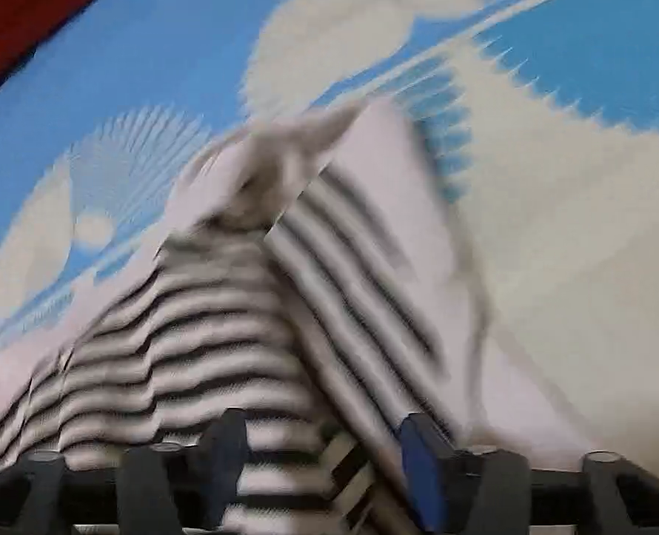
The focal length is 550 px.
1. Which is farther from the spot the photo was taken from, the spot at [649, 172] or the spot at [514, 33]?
The spot at [514, 33].
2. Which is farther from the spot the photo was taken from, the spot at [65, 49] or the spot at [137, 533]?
The spot at [65, 49].
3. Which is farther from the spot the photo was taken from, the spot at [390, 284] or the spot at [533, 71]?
The spot at [533, 71].
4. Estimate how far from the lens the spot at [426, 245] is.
0.24 m.
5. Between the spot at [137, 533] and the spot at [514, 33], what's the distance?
0.31 m.
